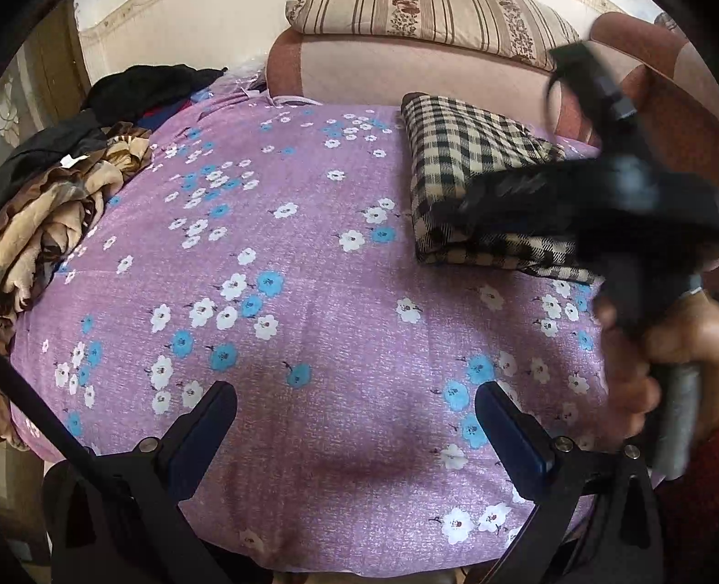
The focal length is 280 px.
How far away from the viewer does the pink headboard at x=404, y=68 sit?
18.6 inches

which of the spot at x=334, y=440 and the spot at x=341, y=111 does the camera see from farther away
the spot at x=341, y=111

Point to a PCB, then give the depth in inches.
can't see any PCB

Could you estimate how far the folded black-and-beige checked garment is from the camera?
9.9 inches

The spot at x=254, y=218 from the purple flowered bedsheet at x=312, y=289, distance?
4.8 inches

